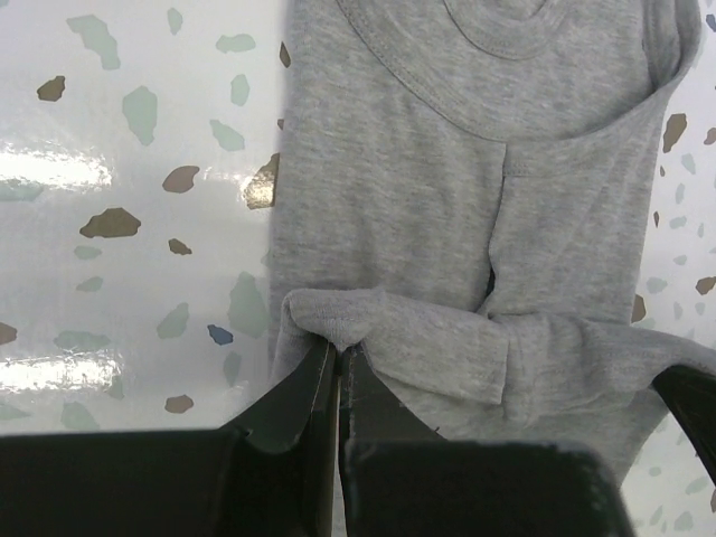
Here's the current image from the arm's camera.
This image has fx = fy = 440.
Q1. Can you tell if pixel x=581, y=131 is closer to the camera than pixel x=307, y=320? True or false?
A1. False

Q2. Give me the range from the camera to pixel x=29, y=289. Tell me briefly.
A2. The depth is 0.15 meters.

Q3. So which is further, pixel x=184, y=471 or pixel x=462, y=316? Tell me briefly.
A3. Pixel x=462, y=316 is farther.

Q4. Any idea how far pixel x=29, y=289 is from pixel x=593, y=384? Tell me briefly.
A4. It comes to 0.23 meters.

